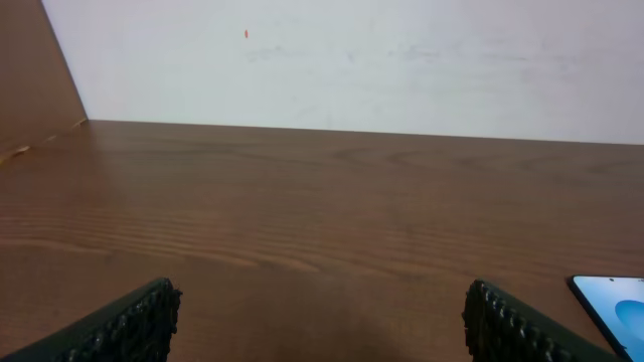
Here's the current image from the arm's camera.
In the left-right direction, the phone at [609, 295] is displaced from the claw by 252 millimeters to the right.
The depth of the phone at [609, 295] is 286 millimeters.
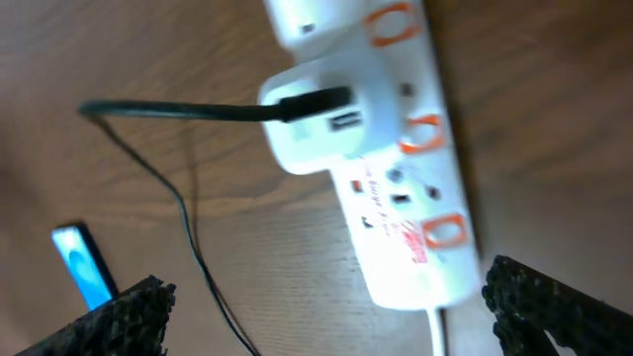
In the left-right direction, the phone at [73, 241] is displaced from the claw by 285 millimeters to the left.
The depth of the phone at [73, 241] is 376 millimeters.
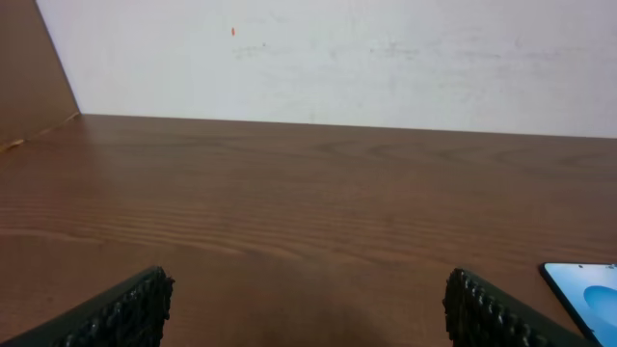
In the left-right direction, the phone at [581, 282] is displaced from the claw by 251 millimeters to the right.
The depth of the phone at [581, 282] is 287 millimeters.
